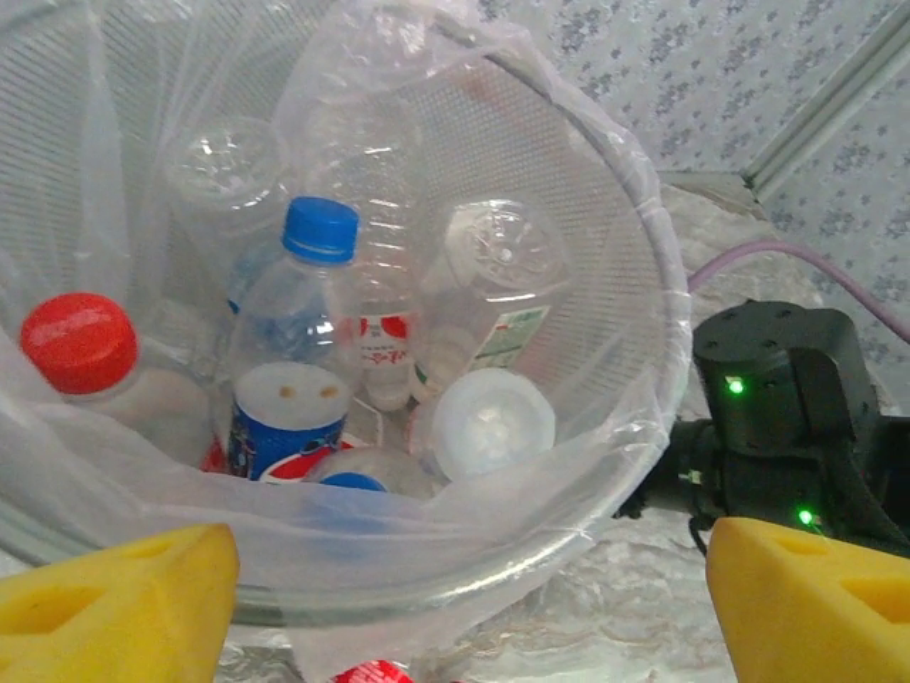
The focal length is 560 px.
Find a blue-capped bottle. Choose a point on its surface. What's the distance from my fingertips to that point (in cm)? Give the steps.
Where the fingertips would meet: at (469, 552), depth ≈ 9.3 cm
Blue-capped bottle: at (295, 347), depth ≈ 24.6 cm
Forward = object depth − fingertip depth = 24.6 − 9.3 = 15.3 cm
Right of the fingertips ≈ -7.5 cm
Down from the fingertips ≈ -3.3 cm
Distance = √(forward² + right² + down²) = √(15.3² + (-7.5)² + (-3.3)²) = 17.4 cm
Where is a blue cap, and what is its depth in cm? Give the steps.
Pixel: (320, 226)
Edges: (286, 224), (356, 236)
Span in the image = √((356 − 286)² + (236 − 224)²) = 71 px
Physical span ≈ 2.8 cm
Depth = focal length × physical span / span in the image = 560 × 2.8 / 71 = 22.1 cm
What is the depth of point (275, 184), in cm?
27.4
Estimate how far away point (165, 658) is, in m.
0.07
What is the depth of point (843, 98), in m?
0.73
